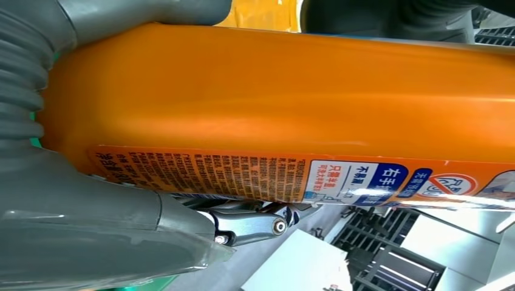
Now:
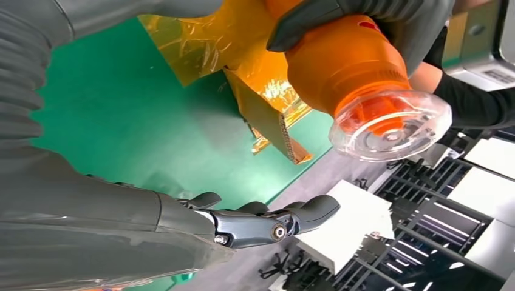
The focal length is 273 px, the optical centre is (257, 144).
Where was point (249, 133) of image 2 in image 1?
hidden
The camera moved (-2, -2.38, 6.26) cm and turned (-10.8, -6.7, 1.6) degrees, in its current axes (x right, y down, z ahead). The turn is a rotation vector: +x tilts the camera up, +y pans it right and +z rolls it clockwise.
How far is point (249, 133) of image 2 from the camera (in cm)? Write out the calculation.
Same point in image 1: hidden, so can't triangulate
Depth by eye ≈ 34.9 cm
